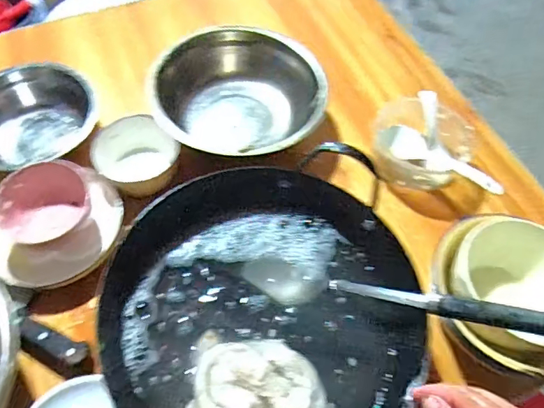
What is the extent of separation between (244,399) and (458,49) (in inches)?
83.16

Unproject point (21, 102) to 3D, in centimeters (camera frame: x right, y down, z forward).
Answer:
(-36.5, -14.8, 68.7)

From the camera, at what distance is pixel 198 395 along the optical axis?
0.501 meters

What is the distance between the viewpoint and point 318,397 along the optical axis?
50.9 cm

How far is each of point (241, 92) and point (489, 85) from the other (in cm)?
174.7

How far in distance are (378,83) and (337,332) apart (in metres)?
0.475

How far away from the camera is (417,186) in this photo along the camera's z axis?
2.256ft

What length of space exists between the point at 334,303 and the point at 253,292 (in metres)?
0.096

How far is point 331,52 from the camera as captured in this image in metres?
0.891

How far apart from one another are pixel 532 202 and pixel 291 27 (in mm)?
518

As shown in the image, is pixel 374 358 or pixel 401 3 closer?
pixel 374 358

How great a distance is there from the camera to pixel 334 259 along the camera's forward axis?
0.593 m

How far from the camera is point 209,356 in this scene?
0.521 m

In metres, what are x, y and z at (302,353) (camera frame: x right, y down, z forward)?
(0.033, 0.166, 0.538)

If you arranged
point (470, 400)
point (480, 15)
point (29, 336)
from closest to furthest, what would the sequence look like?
1. point (470, 400)
2. point (29, 336)
3. point (480, 15)

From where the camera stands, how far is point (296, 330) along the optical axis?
0.550 meters

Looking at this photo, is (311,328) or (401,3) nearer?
(311,328)

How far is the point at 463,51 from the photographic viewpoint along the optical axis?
2202mm

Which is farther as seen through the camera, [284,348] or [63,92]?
[63,92]

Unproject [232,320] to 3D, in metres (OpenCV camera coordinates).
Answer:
(-0.045, 0.133, 0.549)

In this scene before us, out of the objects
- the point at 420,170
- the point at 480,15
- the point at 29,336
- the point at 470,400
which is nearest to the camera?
the point at 470,400

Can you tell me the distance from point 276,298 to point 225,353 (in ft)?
0.289

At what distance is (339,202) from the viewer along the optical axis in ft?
2.031
